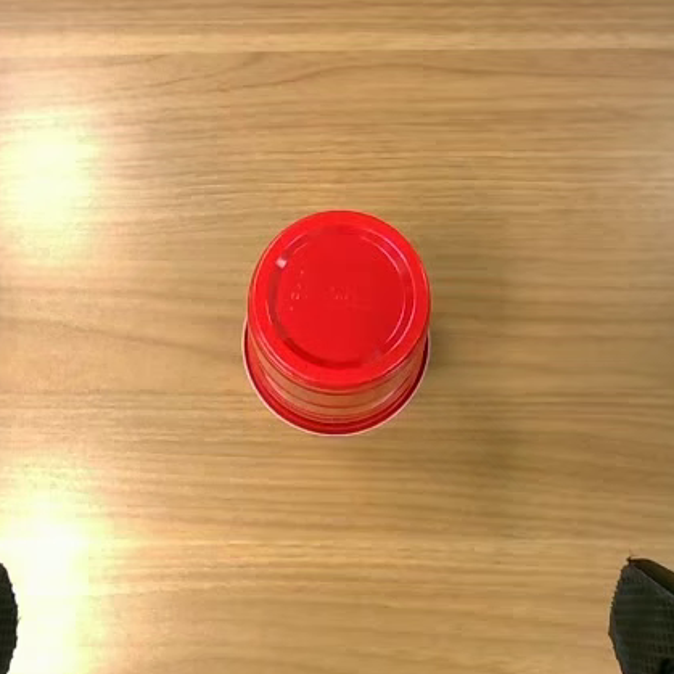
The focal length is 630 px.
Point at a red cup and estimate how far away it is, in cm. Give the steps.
Pixel: (340, 295)
Edges: (246, 317), (426, 328)
Span in the image = √((426 - 246)² + (328 - 317)²) = 180 px
Real span ≈ 6.1 cm
Depth = focal length × real span / span in the image = 630 × 6.1 / 180 = 21.4 cm
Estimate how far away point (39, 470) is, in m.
0.324
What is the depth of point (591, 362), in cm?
32.2
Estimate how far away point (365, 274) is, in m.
0.215
